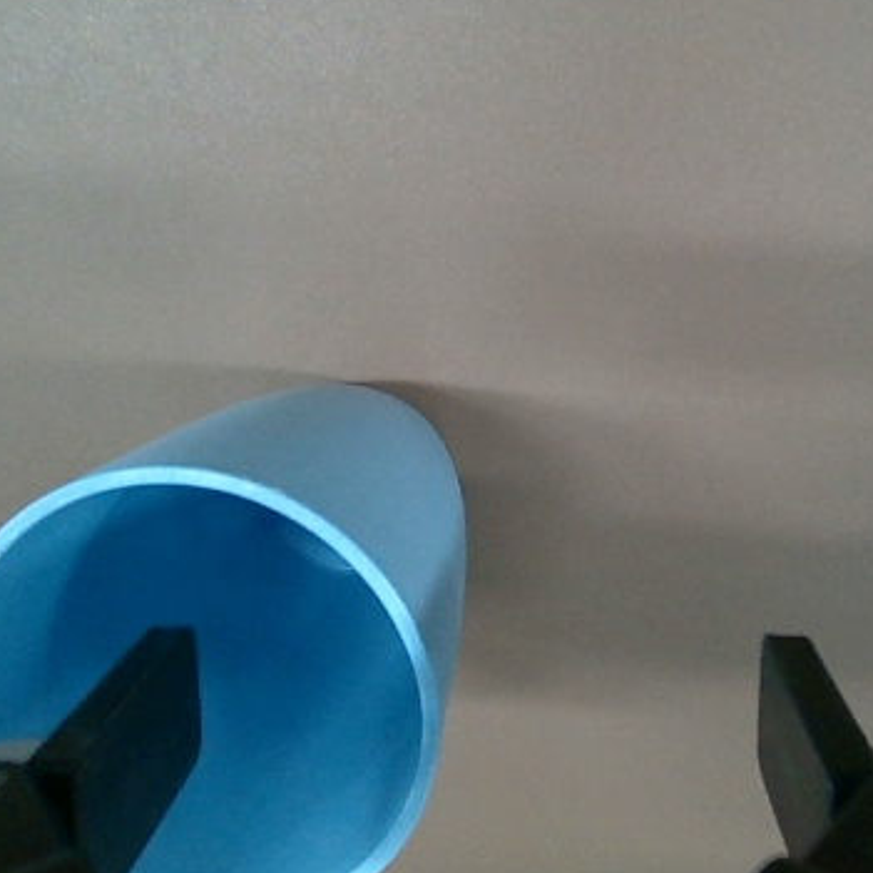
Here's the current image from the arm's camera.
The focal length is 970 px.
The left/right displacement of the light-blue cup relative to the tool tip is 3.7 centimetres left.
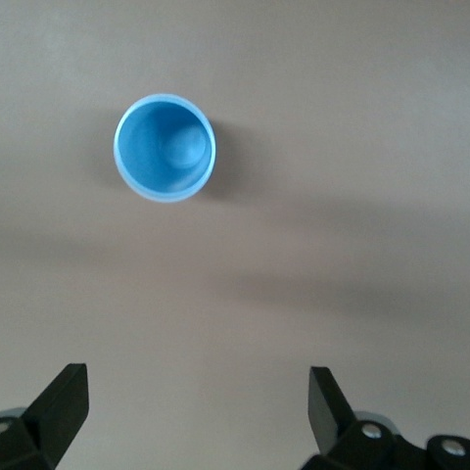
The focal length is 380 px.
The left/right displacement of the light-blue cup relative to the tool tip is 5.1 centimetres left.
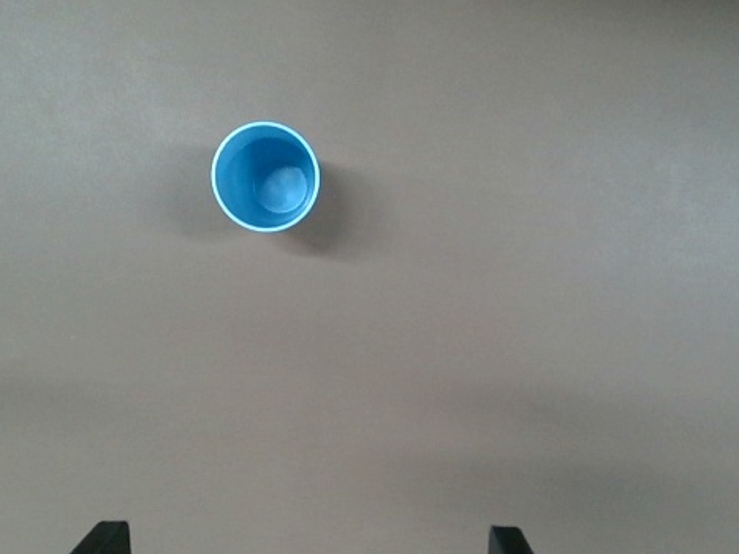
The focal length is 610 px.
The left/right displacement of the light-blue cup relative to the tool tip is 6.6 centimetres left.
